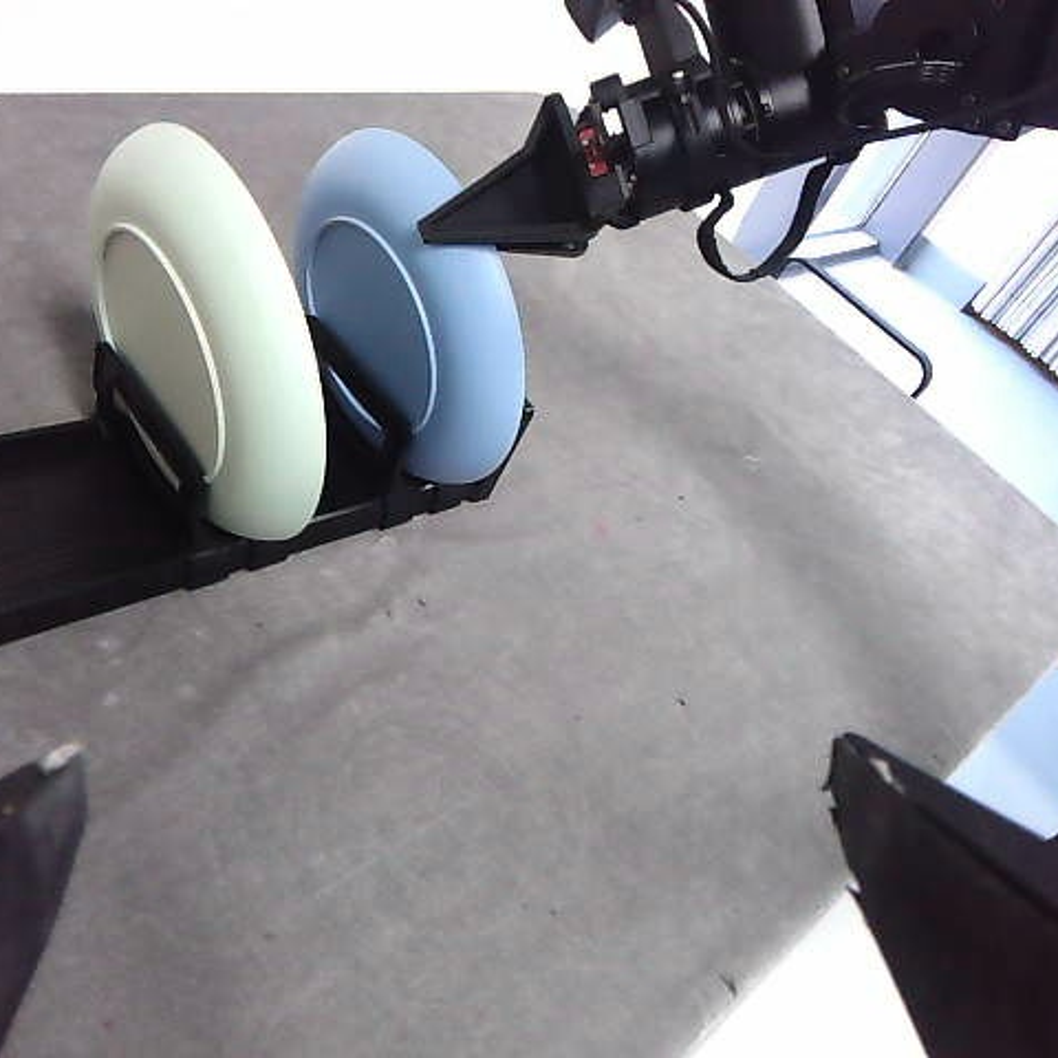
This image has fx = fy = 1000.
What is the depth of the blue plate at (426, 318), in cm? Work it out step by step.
Physical size: about 18.3 cm
Opposite edges: (329, 151), (503, 460)
Size in pixels = sqrt((503 - 329)^2 + (460 - 151)^2) = 355 px
Depth = focal length * physical size / size in pixels = 1000 * 18.3 / 355 = 51.5 cm
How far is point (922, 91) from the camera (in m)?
0.41
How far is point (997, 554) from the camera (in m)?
0.83
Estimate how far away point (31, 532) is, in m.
0.50
